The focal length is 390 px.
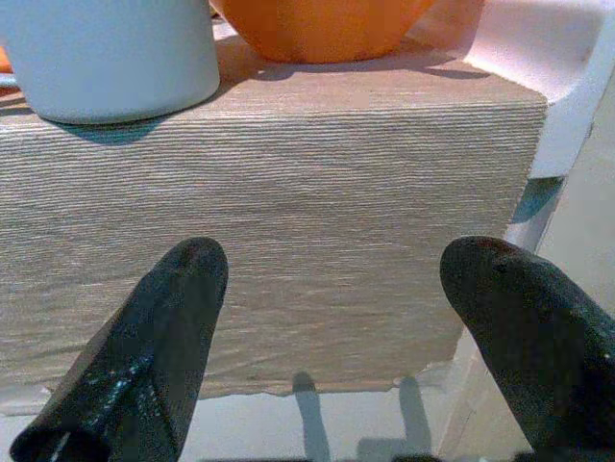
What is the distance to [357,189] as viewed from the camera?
15.6cm

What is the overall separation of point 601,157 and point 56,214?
0.222 meters

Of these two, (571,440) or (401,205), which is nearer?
(571,440)

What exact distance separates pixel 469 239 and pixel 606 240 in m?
0.135

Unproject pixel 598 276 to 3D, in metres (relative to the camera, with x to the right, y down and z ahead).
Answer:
(0.150, 0.026, 0.198)

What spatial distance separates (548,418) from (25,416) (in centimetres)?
32.3

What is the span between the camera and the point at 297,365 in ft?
0.773

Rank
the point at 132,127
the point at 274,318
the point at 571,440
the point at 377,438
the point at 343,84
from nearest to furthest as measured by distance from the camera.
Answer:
the point at 571,440
the point at 132,127
the point at 343,84
the point at 274,318
the point at 377,438

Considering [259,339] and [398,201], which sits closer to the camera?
[398,201]

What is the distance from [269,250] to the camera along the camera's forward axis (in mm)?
174

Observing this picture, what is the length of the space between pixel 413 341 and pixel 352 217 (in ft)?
0.326

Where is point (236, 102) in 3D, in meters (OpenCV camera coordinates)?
(-0.027, -0.047, 0.148)

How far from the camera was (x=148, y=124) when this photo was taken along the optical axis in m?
0.140

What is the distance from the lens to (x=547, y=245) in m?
0.186

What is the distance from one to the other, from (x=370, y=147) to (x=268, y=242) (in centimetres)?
6.0

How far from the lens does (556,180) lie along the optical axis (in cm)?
16.2

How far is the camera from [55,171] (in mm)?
146

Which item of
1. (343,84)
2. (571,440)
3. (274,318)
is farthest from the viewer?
(274,318)

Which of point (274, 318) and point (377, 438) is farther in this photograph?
point (377, 438)

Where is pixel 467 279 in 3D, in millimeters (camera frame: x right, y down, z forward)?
(38, 13, 92)

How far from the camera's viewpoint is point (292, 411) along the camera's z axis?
27.7cm

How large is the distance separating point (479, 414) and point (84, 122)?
12.07 inches

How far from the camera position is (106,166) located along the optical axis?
0.478 ft
